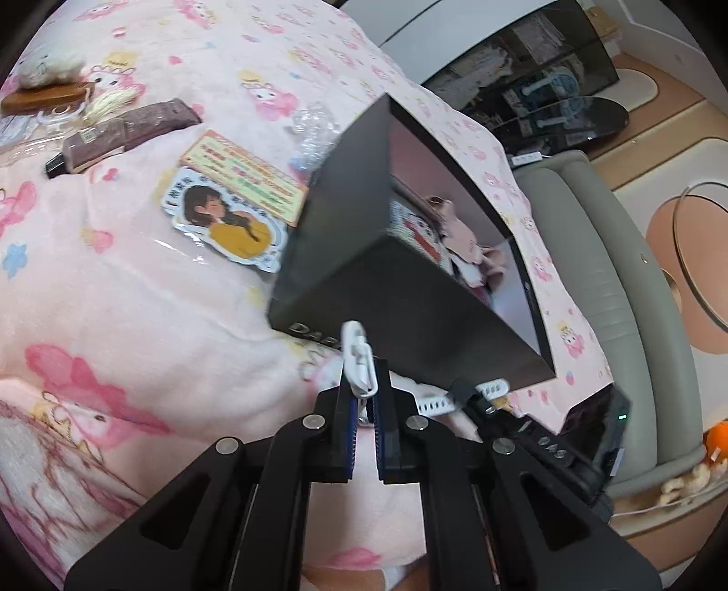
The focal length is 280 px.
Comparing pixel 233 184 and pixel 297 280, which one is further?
pixel 233 184

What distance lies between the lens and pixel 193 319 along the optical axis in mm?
131

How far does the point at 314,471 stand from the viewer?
64mm

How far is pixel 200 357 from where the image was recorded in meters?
0.124

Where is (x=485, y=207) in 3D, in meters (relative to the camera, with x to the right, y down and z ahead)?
(0.179, -0.127, 0.356)

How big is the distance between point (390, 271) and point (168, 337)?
11.4 centimetres

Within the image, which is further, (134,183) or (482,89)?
(482,89)

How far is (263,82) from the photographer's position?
25.5 cm

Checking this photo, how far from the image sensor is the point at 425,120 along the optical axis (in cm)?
70.6

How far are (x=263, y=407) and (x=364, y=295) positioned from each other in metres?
0.080

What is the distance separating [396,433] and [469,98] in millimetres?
2108

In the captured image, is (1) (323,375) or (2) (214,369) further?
(1) (323,375)

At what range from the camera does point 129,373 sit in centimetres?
9.4

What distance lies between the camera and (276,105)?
0.841 ft

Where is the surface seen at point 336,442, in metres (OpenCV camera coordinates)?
(-0.007, 0.041, 0.072)

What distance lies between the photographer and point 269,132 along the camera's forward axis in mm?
234

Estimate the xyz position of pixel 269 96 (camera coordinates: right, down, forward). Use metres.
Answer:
(-0.107, -0.235, 0.253)

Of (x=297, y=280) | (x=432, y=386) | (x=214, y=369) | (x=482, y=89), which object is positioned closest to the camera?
(x=214, y=369)

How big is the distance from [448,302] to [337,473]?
9.5 centimetres

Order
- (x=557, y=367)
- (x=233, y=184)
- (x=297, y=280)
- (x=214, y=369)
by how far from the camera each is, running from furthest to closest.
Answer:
(x=557, y=367) → (x=233, y=184) → (x=297, y=280) → (x=214, y=369)

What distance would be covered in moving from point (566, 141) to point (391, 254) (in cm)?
239.1

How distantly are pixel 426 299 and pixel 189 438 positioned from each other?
0.135m

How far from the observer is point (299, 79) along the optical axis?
12.22 inches
